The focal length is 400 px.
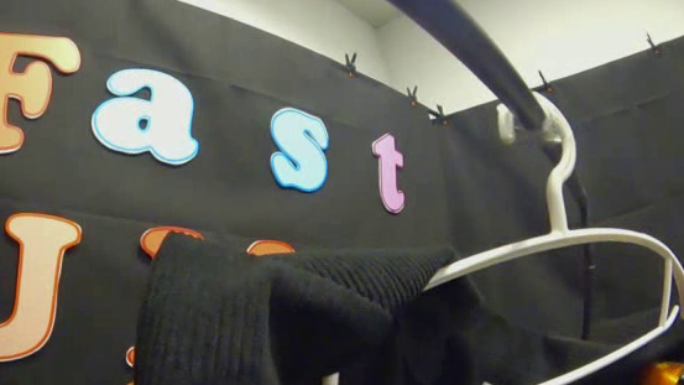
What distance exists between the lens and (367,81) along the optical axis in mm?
1324

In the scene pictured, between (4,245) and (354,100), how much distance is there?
3.432 ft

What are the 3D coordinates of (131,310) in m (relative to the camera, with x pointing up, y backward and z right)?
(-0.227, -0.557, -0.330)

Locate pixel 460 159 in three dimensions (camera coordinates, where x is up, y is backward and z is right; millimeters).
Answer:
(139, -1514, 480)

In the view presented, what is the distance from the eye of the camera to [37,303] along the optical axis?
0.440m

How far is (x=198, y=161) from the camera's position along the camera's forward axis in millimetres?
734

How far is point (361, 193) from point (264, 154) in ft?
1.105

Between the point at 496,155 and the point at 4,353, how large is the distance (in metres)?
1.597

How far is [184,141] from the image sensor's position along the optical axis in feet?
2.367

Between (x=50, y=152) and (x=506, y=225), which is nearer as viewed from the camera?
(x=50, y=152)

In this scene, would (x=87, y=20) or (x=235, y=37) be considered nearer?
(x=87, y=20)

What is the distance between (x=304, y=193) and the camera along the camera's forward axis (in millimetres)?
925

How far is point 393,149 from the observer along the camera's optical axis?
128.9 centimetres

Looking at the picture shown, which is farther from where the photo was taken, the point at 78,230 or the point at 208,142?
the point at 208,142

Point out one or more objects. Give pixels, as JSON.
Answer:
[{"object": "white hanger", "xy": [599, 239]}, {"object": "black knit garment", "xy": [234, 323]}]

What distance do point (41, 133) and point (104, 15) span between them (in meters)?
0.381

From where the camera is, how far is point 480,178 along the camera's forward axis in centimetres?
146.2

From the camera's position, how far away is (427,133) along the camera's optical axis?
1.522 meters
